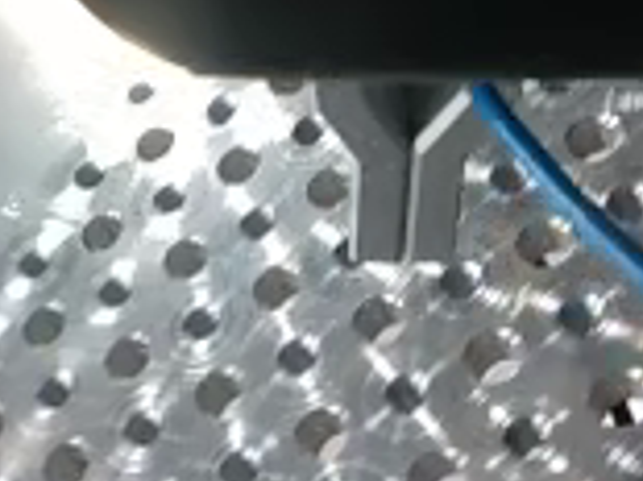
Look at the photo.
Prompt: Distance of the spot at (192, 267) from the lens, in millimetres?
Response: 219 mm

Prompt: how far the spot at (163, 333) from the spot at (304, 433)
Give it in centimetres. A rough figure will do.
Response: 3 cm

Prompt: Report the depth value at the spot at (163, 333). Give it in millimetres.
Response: 214 mm

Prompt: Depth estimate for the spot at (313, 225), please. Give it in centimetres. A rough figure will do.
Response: 21 cm

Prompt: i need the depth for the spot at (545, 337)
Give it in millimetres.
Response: 188 mm

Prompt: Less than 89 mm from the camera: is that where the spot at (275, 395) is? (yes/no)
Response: no

